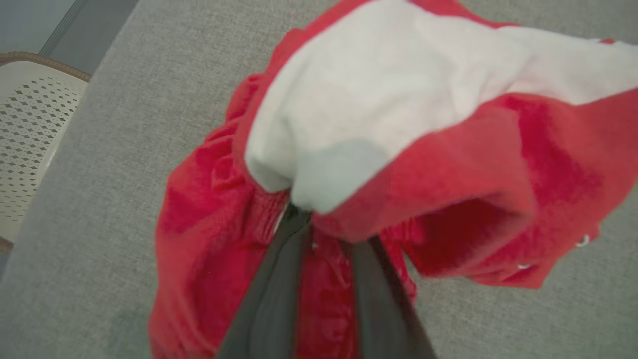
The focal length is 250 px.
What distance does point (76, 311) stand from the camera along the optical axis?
0.335ft

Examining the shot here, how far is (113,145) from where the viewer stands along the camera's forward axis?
11.5 cm

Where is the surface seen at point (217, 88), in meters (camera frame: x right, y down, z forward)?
(-0.049, -0.040, 0.118)

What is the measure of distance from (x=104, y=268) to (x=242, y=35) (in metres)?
0.13

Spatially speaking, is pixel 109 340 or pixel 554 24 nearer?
pixel 109 340

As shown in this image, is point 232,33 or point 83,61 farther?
point 83,61

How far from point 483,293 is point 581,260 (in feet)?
0.18

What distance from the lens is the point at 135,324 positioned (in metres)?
0.10

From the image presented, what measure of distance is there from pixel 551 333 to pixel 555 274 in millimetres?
27

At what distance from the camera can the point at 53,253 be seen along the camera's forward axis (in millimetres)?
107

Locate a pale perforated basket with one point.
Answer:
(30, 129)

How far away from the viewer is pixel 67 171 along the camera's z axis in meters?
0.11

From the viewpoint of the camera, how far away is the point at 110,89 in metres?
0.12

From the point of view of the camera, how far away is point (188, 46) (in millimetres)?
122

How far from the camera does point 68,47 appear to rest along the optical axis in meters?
0.43

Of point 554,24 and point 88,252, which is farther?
point 554,24

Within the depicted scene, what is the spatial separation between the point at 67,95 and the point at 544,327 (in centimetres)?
62.9

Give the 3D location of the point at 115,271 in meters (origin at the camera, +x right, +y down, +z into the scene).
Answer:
(-0.090, 0.045, 0.105)
